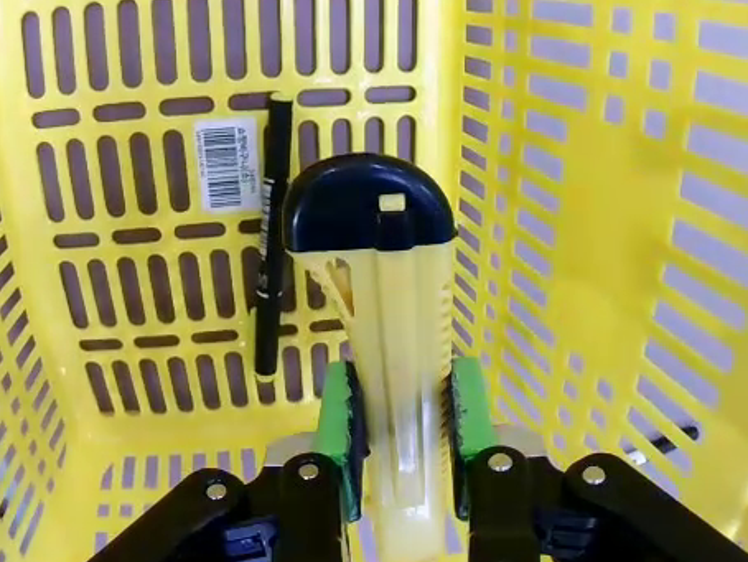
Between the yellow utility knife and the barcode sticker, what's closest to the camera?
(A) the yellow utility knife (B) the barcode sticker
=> A
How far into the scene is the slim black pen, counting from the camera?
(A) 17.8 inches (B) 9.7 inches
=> B
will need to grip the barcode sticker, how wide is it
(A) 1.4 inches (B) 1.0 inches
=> B
